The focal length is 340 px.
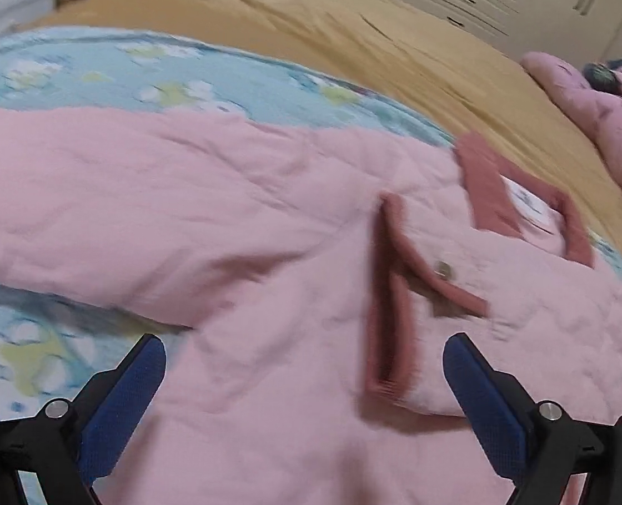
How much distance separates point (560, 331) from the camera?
19.4 centimetres

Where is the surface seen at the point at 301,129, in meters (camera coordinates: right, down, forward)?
(-0.008, -0.106, 0.280)

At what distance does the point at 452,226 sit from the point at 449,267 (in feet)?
0.153

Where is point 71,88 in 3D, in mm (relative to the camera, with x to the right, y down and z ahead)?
(-255, -175, 268)

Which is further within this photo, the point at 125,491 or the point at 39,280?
the point at 39,280

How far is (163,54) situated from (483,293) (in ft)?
1.401

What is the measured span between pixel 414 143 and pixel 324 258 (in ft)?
0.593

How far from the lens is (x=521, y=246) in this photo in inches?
9.73

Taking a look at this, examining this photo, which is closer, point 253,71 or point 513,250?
point 513,250

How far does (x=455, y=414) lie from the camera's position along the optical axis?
16.2cm

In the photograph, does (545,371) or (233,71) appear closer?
(545,371)

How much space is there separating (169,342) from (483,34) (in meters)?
2.648

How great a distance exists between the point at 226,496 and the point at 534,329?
8.26 inches

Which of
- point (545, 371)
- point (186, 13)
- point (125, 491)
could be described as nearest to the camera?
point (125, 491)

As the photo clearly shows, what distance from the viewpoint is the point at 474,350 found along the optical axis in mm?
97

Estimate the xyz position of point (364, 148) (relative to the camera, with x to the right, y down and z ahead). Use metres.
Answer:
(0.047, -0.091, 0.288)

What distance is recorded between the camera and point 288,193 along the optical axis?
0.757 ft

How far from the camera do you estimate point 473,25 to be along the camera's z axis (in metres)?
1.807

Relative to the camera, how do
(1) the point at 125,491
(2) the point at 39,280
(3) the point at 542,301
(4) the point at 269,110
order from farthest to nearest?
(4) the point at 269,110, (3) the point at 542,301, (2) the point at 39,280, (1) the point at 125,491

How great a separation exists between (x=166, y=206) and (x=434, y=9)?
2.482m

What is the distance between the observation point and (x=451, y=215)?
27.9 cm

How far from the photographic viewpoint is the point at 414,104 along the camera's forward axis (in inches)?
17.01

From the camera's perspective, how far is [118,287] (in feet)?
0.501
